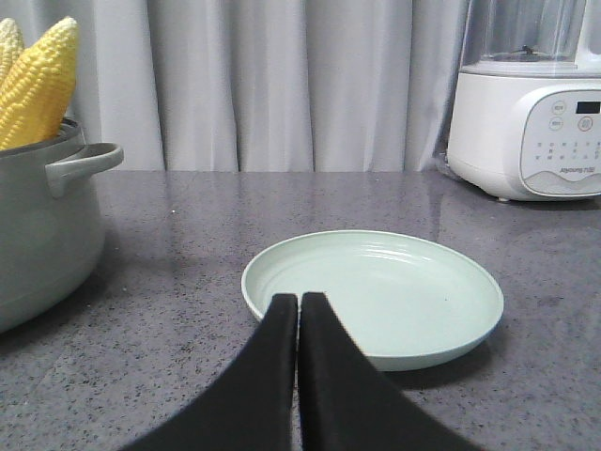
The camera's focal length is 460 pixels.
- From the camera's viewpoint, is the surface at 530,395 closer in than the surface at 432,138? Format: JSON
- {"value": true}
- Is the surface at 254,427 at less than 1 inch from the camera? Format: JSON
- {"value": false}
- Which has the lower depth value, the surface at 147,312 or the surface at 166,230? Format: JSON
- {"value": "surface at 147,312"}
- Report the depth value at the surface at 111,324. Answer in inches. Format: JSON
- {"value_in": 14.0}
